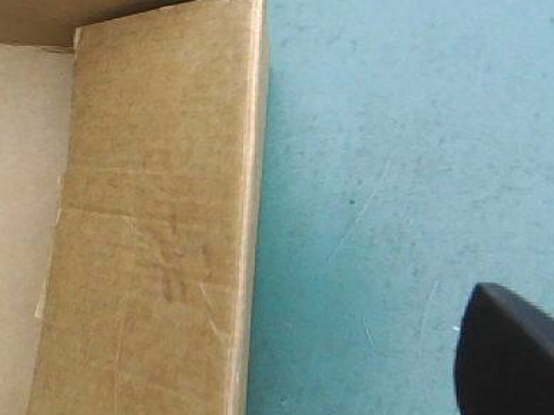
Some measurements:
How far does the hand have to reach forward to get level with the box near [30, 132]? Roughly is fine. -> 0.21 metres
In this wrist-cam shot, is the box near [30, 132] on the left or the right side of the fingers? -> left
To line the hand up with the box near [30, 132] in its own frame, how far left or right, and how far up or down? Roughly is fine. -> left: 0.08 metres, then down: 0.04 metres
